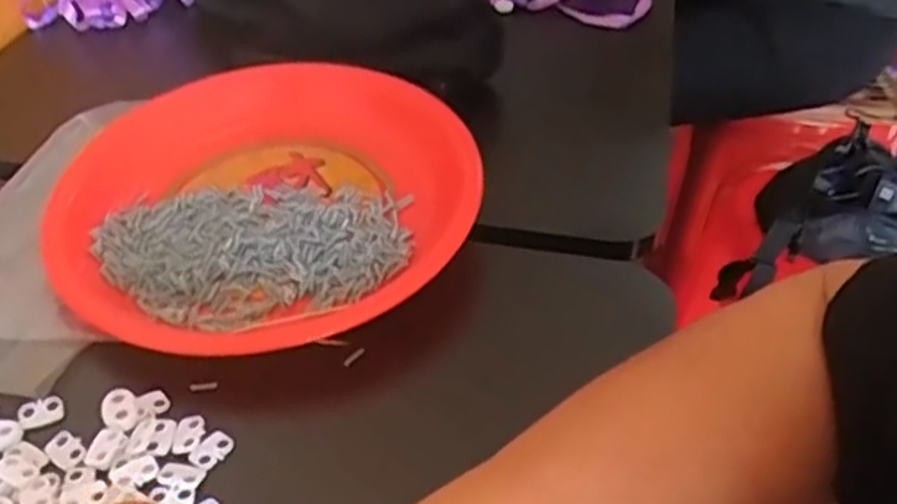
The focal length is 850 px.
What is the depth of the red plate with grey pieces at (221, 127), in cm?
46.8
